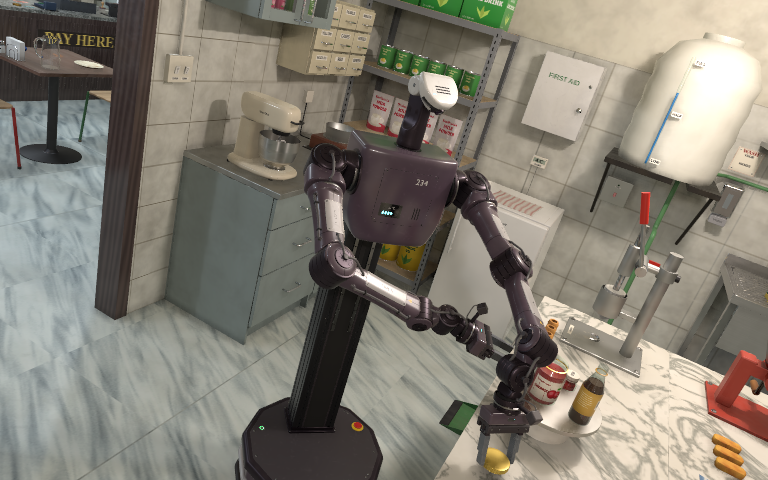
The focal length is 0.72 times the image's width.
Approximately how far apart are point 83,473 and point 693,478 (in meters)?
1.959

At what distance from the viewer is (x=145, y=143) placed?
253.0 centimetres

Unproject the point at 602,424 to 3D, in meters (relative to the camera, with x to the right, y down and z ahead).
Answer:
(0.620, 0.524, 1.593)

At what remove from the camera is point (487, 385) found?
3153 millimetres

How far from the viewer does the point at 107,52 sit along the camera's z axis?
5990mm

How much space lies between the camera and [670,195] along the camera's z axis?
3175 mm

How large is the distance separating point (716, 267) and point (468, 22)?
2.118 metres

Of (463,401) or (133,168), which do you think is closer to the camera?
(133,168)

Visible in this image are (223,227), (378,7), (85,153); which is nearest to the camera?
(223,227)

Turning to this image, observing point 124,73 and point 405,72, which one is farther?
point 405,72

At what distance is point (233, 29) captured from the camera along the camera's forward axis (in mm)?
2726

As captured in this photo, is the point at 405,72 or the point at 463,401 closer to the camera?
the point at 463,401

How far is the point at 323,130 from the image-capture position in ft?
12.661

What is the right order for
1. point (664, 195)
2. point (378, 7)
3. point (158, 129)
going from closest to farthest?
1. point (158, 129)
2. point (664, 195)
3. point (378, 7)

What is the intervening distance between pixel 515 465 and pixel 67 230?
10.373 feet

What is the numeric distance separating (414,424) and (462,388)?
1.548 ft

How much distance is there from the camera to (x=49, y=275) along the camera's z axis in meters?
2.995

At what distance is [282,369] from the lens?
110.35 inches

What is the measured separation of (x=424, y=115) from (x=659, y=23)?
249.5 centimetres

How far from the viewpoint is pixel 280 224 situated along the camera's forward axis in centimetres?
269.1

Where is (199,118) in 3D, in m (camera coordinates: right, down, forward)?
(-0.909, -0.599, 2.766)

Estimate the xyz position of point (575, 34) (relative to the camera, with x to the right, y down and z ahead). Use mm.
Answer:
(1189, -1276, 3484)

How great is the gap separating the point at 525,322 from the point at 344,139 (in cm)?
227.5
